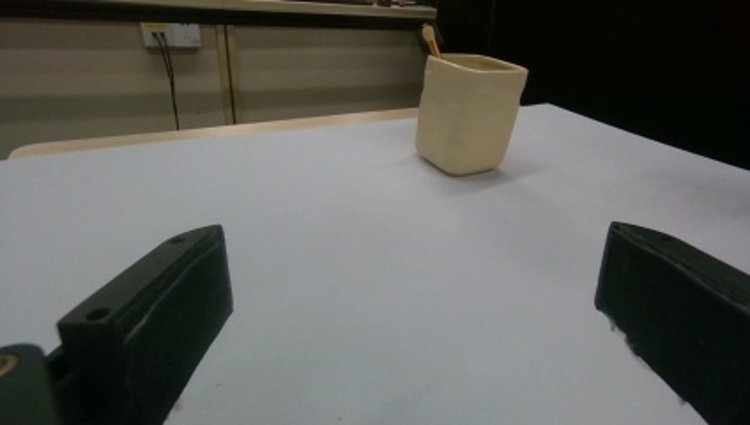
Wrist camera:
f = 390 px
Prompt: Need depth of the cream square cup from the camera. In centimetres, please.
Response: 35.5 cm

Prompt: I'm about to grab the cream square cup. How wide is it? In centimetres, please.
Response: 9.7 cm

